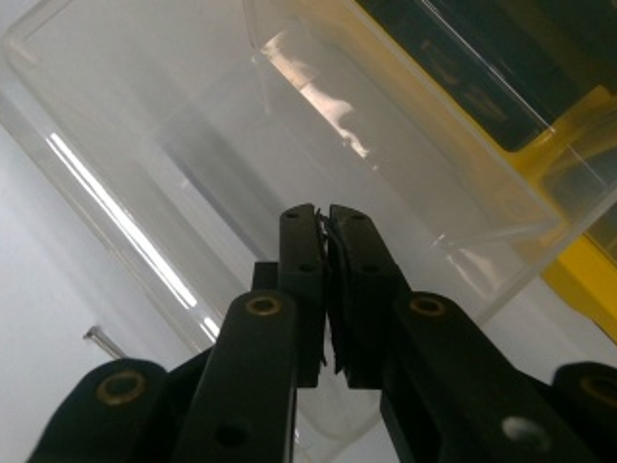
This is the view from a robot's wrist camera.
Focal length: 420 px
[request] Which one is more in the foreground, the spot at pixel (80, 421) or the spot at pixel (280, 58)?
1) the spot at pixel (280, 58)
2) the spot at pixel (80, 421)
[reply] 2)
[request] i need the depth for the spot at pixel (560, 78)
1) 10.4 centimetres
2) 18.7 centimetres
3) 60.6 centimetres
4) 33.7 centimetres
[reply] 2)
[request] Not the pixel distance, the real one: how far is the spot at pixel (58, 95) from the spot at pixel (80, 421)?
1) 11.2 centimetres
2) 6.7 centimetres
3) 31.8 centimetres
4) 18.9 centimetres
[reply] 4)
